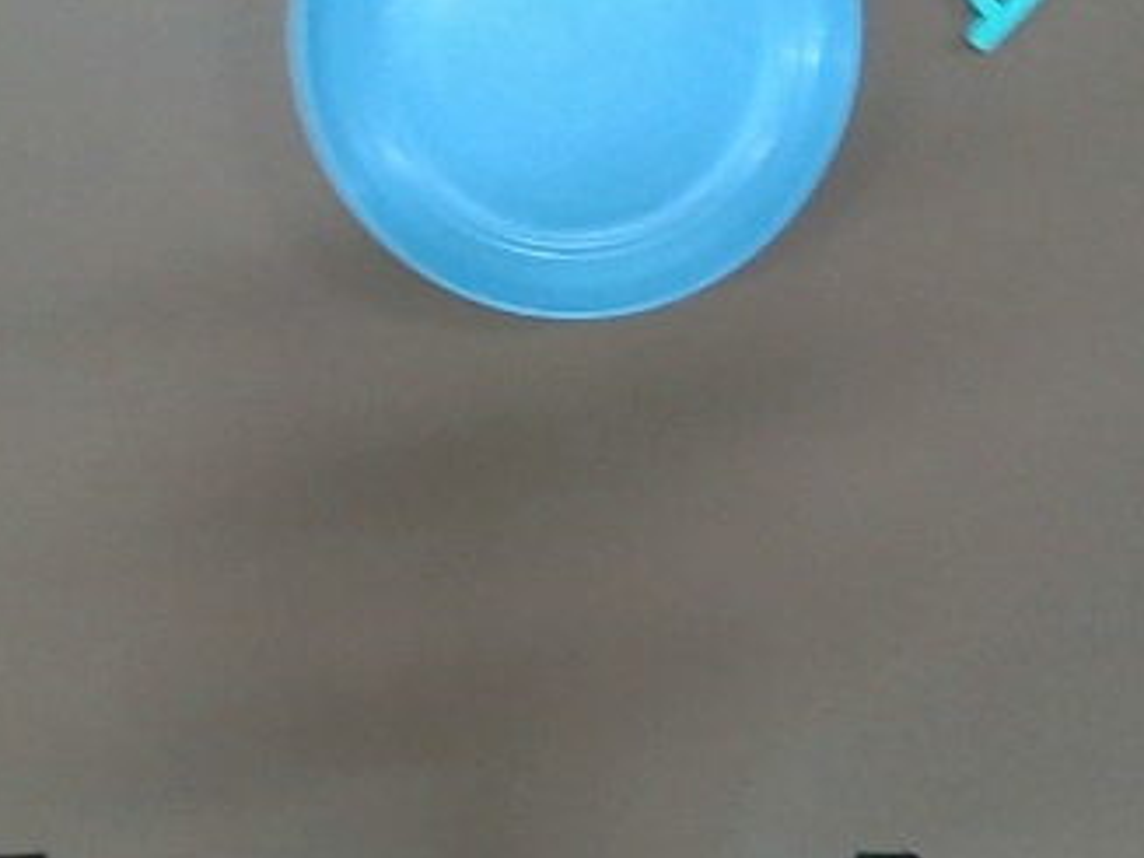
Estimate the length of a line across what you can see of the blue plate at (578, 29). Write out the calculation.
True size: about 19.9 cm
Opposite edges: (288, 29), (865, 29)
Size in the image = 865 - 288 = 577 px
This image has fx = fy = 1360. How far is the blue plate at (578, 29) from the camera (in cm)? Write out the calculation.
Distance = focal length * true size / size in the image = 1360 * 19.9 / 577 = 46.9 cm
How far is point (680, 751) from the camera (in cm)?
58.5
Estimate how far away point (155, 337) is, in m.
0.520
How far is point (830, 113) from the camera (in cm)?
48.3
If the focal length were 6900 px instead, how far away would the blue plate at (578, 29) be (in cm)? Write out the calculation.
Distance = focal length * true size / size in the image = 6900 * 19.9 / 577 = 238.0 cm
